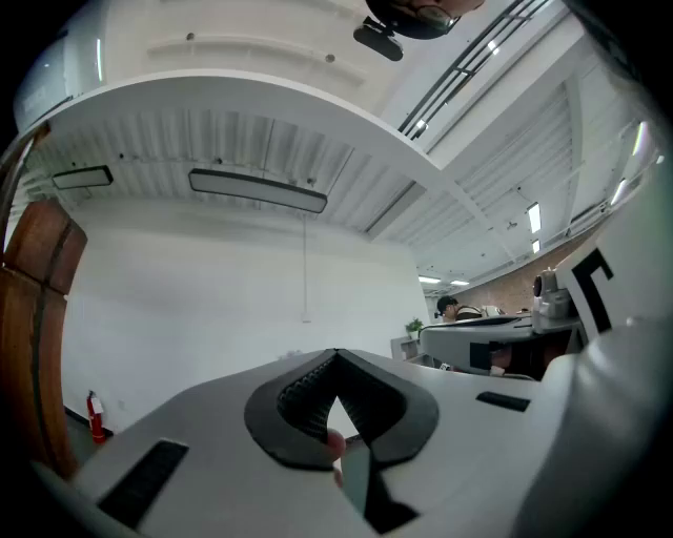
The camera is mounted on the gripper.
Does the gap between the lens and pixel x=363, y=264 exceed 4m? no
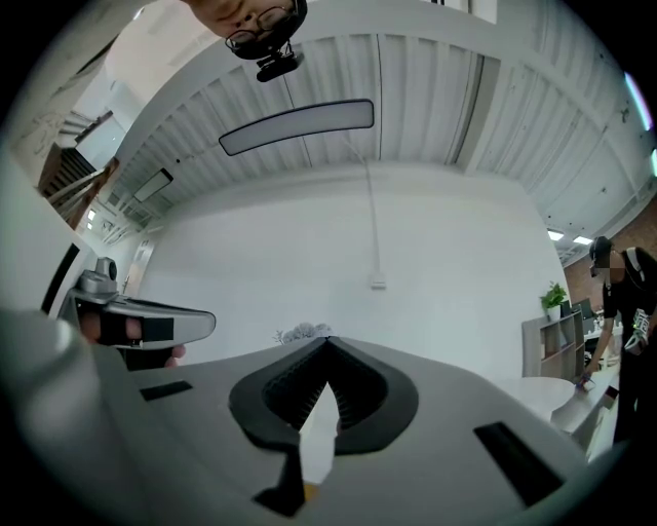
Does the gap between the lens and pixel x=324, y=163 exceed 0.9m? yes
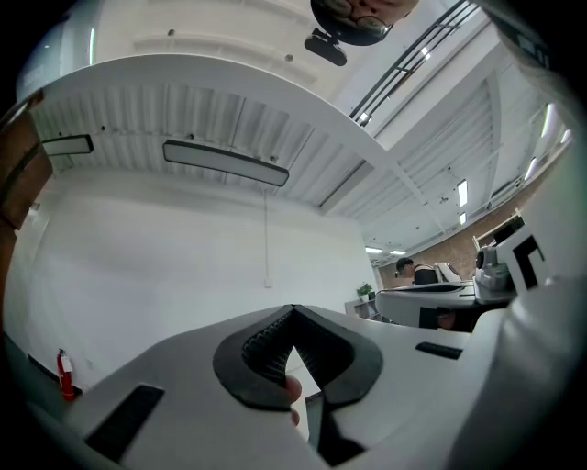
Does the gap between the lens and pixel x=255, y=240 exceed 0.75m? yes
